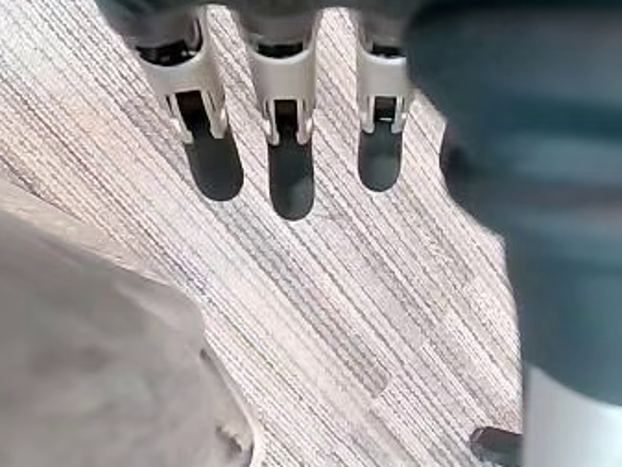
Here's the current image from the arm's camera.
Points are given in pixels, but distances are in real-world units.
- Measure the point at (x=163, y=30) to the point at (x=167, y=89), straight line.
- They're about 0.043 m apart.
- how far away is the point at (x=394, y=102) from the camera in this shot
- Maybe 0.148 m.
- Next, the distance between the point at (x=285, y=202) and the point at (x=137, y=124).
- Somewhere around 0.252 m.
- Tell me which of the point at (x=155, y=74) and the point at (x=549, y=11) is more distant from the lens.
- The farther one is the point at (x=155, y=74).
